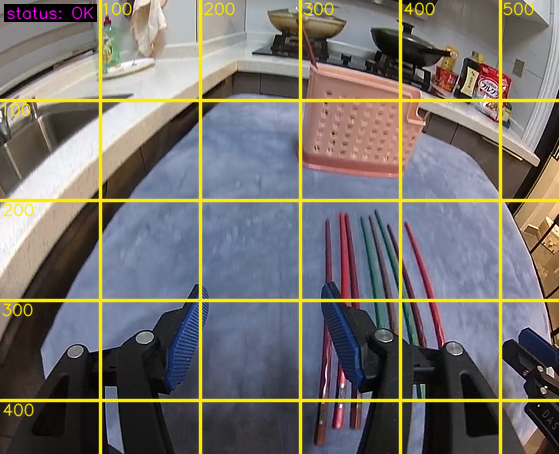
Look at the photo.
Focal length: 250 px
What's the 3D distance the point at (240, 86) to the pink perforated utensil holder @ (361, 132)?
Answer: About 0.588 metres, straight-line.
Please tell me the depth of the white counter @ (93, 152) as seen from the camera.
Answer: It's roughly 0.257 metres from the lens.
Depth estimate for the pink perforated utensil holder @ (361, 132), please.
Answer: It's roughly 0.323 metres from the lens.
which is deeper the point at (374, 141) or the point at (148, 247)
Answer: The point at (374, 141) sits farther back.
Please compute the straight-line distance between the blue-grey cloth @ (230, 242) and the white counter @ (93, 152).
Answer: Somewhere around 0.226 metres.
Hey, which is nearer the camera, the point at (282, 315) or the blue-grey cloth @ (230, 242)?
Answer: It looks like the point at (282, 315) is nearer.
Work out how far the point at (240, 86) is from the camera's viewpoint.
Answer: The point at (240, 86) sits about 0.740 metres away.
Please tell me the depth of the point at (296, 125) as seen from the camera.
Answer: 0.465 metres or so.
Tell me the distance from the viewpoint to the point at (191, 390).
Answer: That's 0.159 metres.
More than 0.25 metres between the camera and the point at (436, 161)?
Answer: Yes.
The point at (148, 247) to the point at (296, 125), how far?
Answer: Looks like 0.359 metres.
